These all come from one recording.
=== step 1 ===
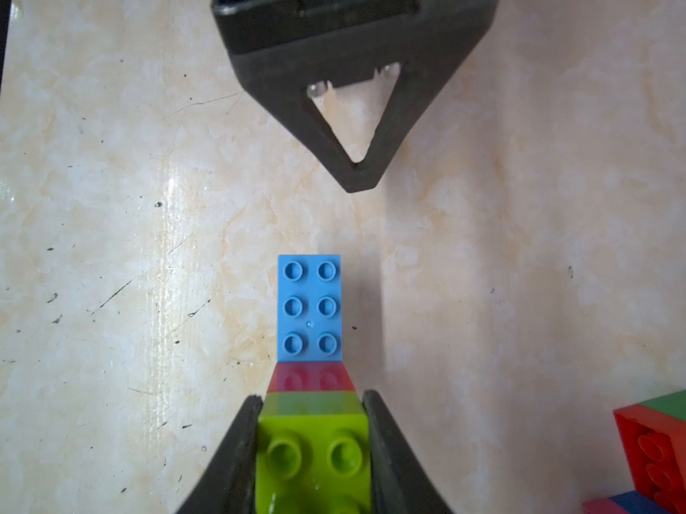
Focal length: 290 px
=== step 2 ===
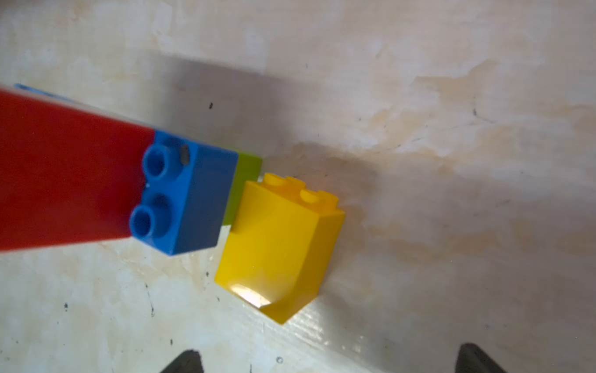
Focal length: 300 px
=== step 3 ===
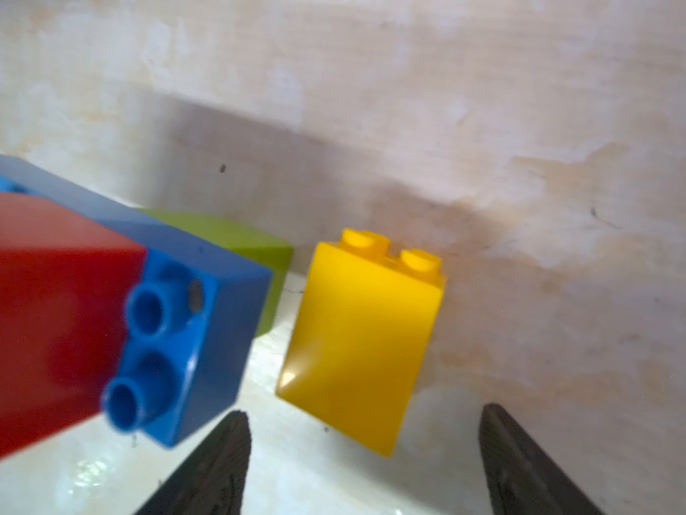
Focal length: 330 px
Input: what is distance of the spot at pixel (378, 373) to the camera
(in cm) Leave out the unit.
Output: 8
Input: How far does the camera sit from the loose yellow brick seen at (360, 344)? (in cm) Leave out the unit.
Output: 8
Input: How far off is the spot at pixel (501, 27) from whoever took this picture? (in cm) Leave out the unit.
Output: 9
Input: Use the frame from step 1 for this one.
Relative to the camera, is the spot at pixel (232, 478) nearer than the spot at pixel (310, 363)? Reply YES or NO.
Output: YES
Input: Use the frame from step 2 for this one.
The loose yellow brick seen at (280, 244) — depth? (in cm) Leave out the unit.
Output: 10
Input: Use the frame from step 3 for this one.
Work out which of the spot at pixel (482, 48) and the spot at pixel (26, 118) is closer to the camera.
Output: spot at pixel (482, 48)
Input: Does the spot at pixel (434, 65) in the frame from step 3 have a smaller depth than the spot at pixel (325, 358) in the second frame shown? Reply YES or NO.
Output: YES
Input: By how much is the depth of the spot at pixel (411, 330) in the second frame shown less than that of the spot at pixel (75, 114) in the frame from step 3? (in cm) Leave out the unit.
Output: 4
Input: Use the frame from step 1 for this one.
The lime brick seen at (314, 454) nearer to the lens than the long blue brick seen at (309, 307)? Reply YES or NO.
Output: YES
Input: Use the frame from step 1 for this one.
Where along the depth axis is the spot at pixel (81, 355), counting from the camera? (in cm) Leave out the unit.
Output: 17
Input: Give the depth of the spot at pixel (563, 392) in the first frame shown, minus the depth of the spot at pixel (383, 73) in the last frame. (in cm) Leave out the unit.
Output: 11
